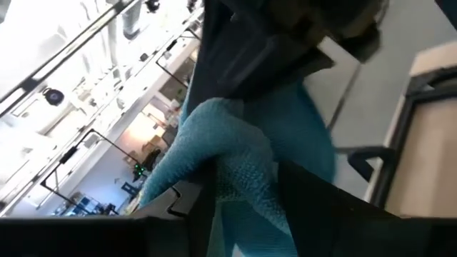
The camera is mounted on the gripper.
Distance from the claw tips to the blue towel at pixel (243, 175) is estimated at 15 millimeters.
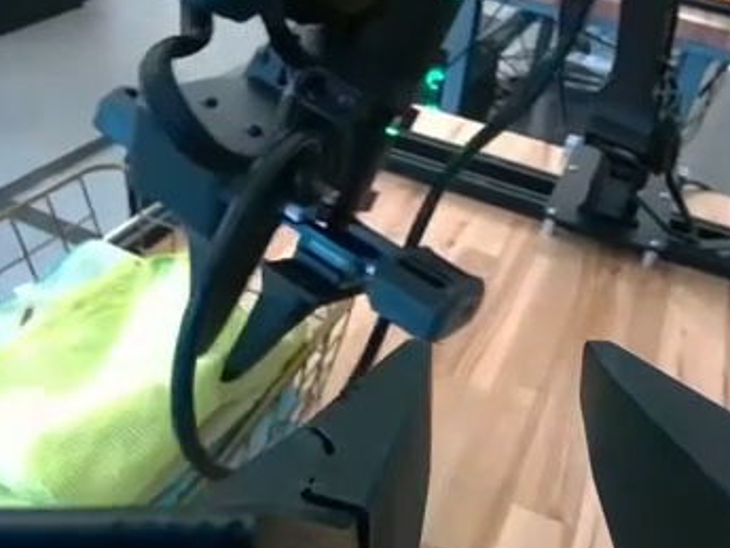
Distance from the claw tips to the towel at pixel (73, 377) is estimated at 275 millimeters.
